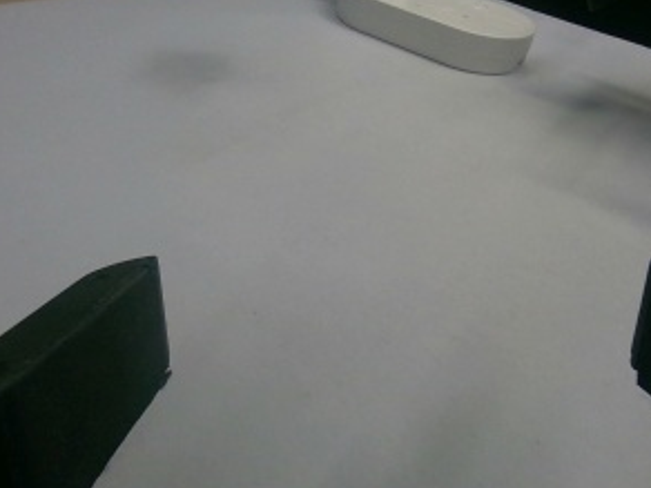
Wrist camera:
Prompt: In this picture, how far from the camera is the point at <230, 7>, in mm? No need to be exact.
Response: 412

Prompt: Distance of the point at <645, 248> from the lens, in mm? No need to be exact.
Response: 242

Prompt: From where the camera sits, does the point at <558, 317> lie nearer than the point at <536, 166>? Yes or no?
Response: Yes.

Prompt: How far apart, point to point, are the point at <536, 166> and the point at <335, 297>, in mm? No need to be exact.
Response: 168

